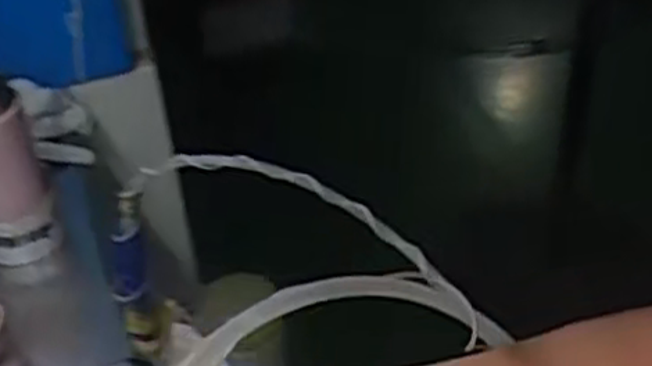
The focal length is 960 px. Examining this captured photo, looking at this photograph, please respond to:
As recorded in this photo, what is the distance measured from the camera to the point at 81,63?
110.3cm

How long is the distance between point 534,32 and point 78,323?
5.401 feet

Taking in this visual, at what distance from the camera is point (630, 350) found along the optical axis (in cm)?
36.5

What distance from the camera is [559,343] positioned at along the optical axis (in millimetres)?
364

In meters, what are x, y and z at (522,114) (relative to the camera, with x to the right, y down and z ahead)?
(0.555, -0.194, 2.738)

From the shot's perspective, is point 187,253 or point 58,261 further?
point 187,253

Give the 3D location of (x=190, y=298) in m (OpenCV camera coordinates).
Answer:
(-0.195, 0.167, 1.384)

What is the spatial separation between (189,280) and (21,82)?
392mm

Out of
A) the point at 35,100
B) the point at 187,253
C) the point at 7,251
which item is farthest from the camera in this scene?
the point at 187,253

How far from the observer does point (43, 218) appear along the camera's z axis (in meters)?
0.886

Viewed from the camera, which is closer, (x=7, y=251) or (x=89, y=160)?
(x=7, y=251)

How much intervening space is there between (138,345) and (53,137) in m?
0.314

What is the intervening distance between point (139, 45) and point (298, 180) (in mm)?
554

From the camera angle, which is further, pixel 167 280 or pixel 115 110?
pixel 167 280

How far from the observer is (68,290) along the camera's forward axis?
0.937m

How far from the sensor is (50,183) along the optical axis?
0.975m

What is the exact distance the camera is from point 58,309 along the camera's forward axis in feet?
3.033

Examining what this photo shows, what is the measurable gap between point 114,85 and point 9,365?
1.402 feet

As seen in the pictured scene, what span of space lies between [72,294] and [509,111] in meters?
1.900

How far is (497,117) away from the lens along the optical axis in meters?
2.596

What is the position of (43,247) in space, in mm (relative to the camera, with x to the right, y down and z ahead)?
(-268, 61, 908)

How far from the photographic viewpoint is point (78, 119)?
109.4 cm

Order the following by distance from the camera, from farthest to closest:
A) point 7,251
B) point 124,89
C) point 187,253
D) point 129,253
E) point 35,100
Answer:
point 187,253 → point 124,89 → point 35,100 → point 7,251 → point 129,253
